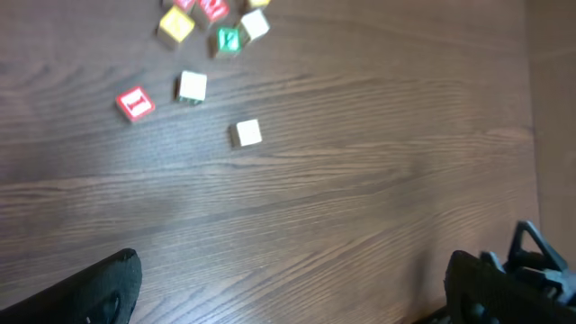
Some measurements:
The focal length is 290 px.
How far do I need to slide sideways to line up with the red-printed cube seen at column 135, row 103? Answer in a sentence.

Measured sideways from the fingers, the position of the red-printed cube seen at column 135, row 103 is 16.8cm left.

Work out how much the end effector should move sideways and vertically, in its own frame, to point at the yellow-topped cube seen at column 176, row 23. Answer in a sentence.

The in-plane displacement from the gripper axis to the yellow-topped cube seen at column 176, row 23 amounts to 13.1cm left and 6.8cm up.

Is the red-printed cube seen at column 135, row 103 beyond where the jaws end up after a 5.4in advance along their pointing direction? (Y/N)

Y

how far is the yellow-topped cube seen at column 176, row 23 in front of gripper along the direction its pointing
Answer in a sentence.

The axial distance from the jaws to the yellow-topped cube seen at column 176, row 23 is 30.5cm.

